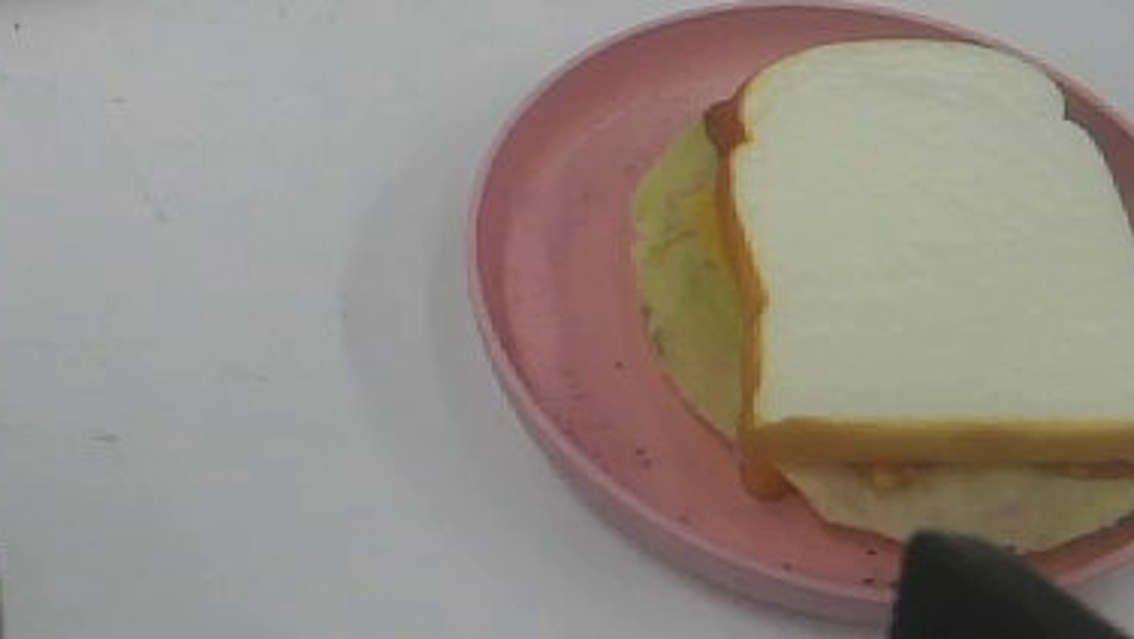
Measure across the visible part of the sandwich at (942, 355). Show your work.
Real span ≈ 14.4 cm
Endpoints: (760, 74), (1064, 542)
Apparent span = √((1064 − 760)² + (542 − 74)²) = 558 px
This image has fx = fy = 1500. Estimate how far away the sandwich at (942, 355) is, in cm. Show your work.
Depth = focal length × real span / apparent span = 1500 × 14.4 / 558 = 38.7 cm
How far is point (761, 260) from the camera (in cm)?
37.6
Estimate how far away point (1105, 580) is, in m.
0.371
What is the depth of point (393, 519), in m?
0.383
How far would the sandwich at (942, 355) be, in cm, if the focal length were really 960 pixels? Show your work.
Depth = focal length × real span / apparent span = 960 × 14.4 / 558 = 24.8 cm
